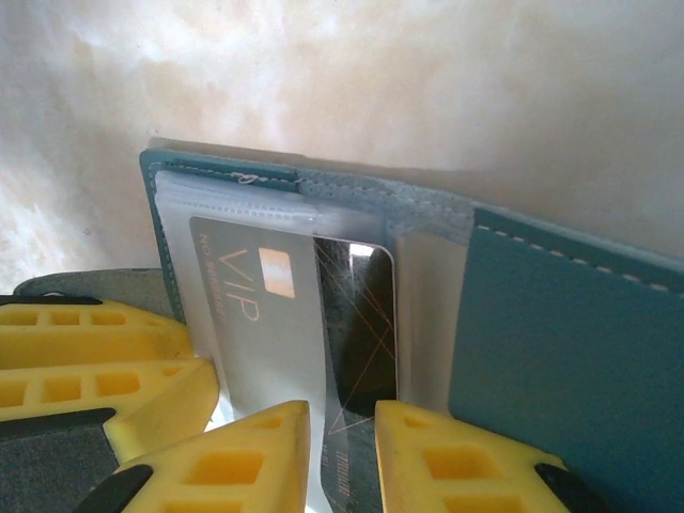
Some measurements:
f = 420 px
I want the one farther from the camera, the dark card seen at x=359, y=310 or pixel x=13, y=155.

I think pixel x=13, y=155.

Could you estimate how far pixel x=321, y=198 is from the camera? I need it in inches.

Pixel x=321, y=198 sits about 3.6 in away.

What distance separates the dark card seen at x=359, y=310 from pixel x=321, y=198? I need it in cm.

About 2.5 cm apart.

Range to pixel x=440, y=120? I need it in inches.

I'd estimate 2.8 in.

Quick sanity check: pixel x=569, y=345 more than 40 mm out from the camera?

yes

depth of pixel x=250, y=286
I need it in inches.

Close to 4.2 in.

